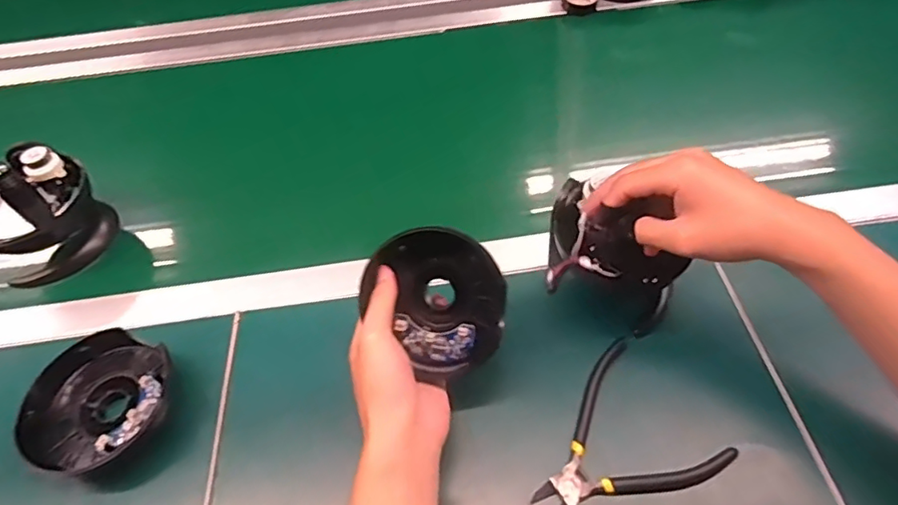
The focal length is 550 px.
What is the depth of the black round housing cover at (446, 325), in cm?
43.8
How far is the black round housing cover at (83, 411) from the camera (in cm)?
48.5
